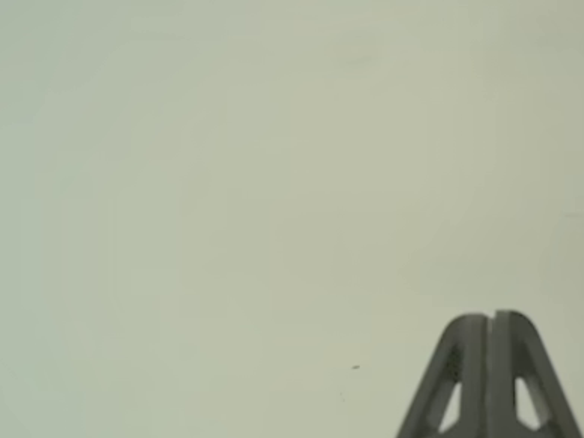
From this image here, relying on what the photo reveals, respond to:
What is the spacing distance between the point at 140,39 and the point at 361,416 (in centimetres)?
38.2

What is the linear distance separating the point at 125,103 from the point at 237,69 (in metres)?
0.098

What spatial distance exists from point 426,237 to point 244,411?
0.264 metres

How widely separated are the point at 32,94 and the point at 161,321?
0.217 metres

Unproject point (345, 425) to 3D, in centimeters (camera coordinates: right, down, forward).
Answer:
(5.0, 20.4, 73.7)

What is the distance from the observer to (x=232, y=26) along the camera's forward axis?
0.634 metres

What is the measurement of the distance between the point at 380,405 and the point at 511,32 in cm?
36.9

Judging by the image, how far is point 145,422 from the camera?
0.785 metres

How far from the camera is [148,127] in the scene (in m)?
0.682

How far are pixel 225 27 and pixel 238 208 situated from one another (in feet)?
0.485

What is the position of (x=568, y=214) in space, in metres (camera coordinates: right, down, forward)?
(0.234, -0.008, 0.611)

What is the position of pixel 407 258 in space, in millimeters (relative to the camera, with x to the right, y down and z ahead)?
(101, 33, 663)

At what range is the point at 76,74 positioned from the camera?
0.681 m

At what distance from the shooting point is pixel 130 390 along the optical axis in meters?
0.780

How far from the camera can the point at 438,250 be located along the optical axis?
0.654m

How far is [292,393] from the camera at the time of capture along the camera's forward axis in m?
0.740

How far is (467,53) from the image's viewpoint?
591 millimetres

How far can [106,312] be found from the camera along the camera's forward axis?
75.5cm
